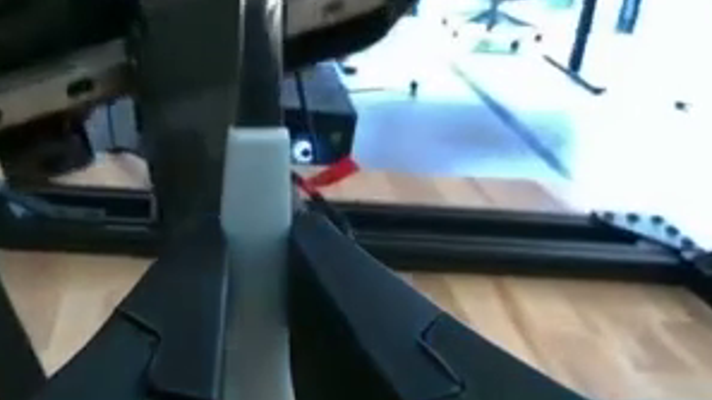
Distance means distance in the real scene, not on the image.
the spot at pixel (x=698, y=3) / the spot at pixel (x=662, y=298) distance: 463.7 cm.
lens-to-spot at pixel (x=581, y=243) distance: 66.2 cm.
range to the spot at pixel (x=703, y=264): 63.4 cm.
